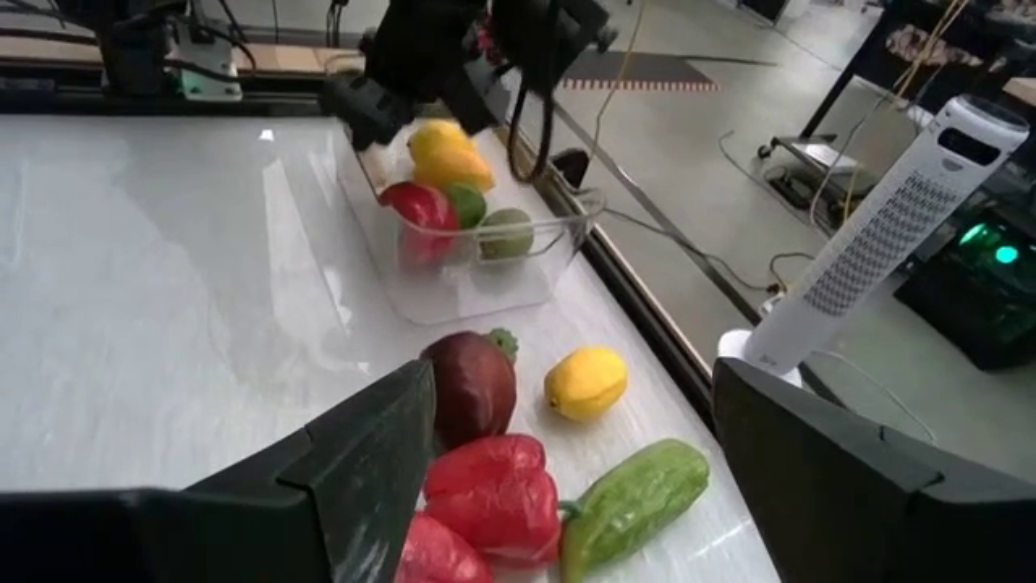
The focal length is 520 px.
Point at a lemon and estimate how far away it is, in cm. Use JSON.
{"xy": [585, 382], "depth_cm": 37.7}
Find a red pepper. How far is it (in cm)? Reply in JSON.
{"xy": [491, 491], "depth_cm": 28.7}
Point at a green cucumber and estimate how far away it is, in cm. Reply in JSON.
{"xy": [645, 493], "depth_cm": 32.3}
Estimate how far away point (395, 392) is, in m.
0.087
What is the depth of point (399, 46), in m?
0.366
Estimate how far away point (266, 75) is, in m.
0.646
